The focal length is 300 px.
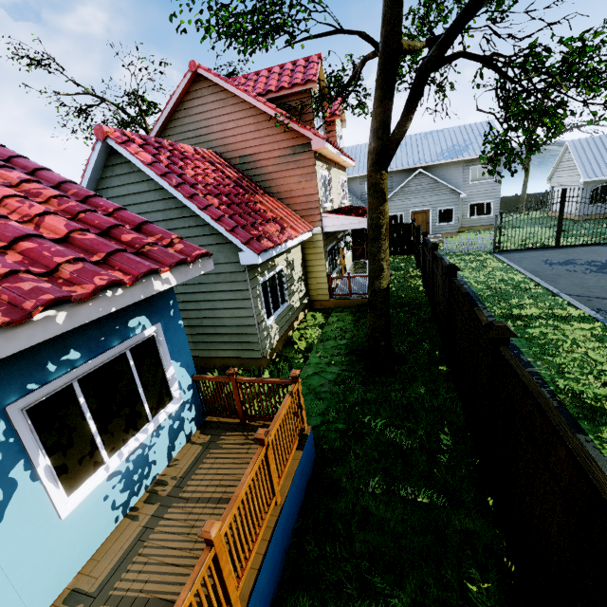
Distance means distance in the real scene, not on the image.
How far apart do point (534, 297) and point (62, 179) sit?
14346 millimetres

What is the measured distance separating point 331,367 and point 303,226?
5.51 meters

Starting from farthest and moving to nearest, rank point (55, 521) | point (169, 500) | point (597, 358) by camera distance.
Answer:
1. point (597, 358)
2. point (169, 500)
3. point (55, 521)

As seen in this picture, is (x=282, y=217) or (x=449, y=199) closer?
(x=282, y=217)

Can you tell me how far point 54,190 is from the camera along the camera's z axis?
14.3ft

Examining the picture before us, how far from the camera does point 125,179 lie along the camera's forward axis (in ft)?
25.8

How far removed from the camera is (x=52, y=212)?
12.4ft

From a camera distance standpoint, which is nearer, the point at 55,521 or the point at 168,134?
the point at 55,521

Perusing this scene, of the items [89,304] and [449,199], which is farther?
[449,199]

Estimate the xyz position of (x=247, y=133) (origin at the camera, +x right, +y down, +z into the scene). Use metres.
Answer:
(-2.13, -6.42, 11.45)

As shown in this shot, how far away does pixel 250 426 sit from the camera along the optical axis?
5.25 metres

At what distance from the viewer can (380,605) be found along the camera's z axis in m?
3.33

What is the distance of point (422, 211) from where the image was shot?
85.5 ft

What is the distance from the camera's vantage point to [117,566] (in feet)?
11.0

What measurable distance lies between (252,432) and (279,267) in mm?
5758

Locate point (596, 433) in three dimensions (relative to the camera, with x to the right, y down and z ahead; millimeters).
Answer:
(5080, 2264, 5270)

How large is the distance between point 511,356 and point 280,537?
3.46 meters

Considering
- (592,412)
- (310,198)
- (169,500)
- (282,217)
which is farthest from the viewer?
(310,198)

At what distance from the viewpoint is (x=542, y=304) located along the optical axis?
1085 centimetres

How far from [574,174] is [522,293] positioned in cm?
2315

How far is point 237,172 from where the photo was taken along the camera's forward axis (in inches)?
446

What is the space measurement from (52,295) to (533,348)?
10012 millimetres

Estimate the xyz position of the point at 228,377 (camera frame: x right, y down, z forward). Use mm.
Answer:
(-1255, 1239, 5051)
